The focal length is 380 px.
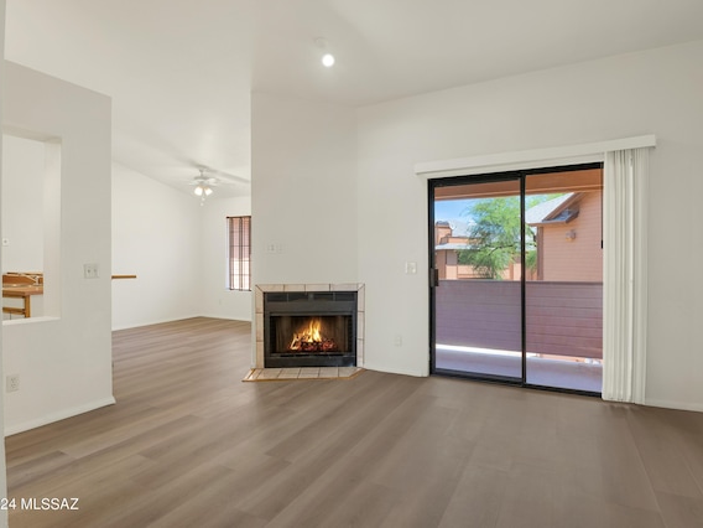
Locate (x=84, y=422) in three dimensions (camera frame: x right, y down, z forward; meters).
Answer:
(-2.07, 1.23, 3.05)

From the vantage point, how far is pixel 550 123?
3478mm

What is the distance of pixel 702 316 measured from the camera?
296 centimetres

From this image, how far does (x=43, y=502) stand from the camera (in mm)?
2021

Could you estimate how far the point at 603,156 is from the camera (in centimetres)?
324

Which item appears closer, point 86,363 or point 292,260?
point 86,363

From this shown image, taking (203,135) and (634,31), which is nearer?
(634,31)

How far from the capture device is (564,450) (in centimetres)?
243

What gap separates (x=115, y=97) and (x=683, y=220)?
6.12 metres

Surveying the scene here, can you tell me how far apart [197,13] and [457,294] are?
3462 mm

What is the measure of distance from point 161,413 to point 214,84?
11.0ft

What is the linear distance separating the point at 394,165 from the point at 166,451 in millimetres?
3338

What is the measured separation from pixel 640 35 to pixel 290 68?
9.90 ft

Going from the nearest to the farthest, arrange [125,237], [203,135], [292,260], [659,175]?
[659,175]
[292,260]
[203,135]
[125,237]

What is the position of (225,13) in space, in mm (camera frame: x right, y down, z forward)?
(-988, -1984, 3051)

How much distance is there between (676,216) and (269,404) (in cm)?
378

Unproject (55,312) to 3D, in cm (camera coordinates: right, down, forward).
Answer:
(-240, 40, 320)

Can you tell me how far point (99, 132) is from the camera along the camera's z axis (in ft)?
11.1

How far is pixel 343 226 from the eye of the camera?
4442mm

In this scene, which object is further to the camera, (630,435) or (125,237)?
(125,237)

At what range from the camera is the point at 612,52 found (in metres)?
3.17

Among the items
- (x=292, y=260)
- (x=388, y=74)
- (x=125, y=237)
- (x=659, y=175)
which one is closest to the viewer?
(x=659, y=175)

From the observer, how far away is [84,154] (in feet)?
10.8
